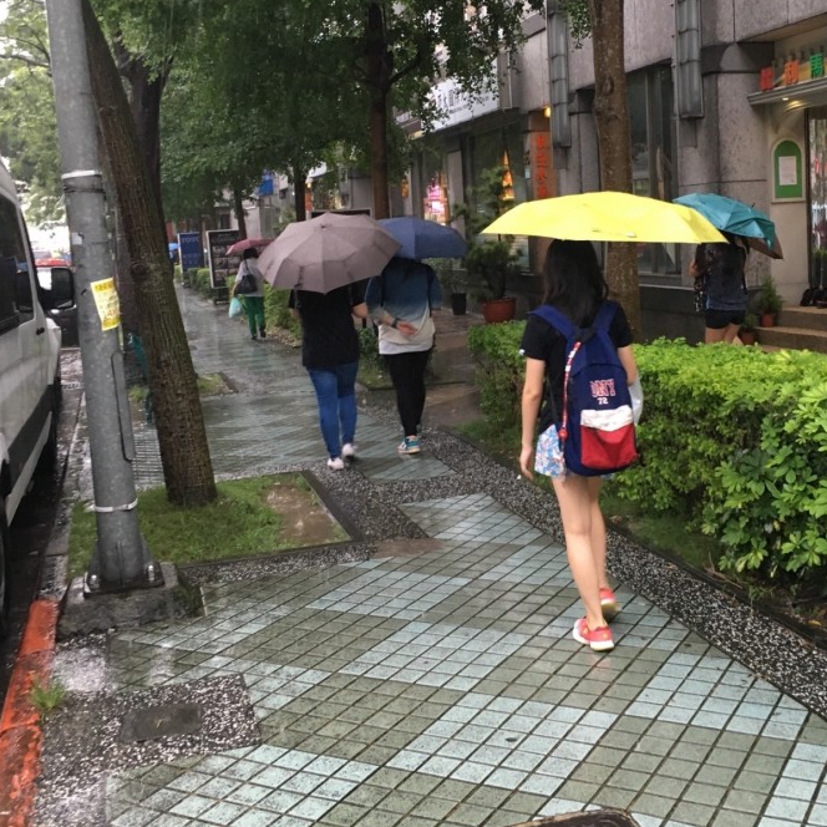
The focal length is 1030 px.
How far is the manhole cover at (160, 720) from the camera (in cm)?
401.6
